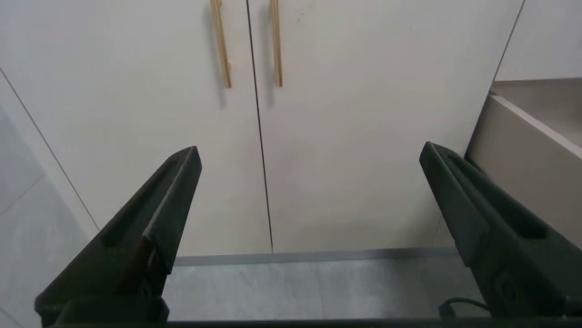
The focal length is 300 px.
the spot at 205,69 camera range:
0.48 metres
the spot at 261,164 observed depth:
0.60 metres
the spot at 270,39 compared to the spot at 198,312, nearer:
the spot at 270,39
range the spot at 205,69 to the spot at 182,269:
0.60 metres
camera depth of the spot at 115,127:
0.54 metres
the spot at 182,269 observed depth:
0.85 metres
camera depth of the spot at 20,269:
0.55 metres
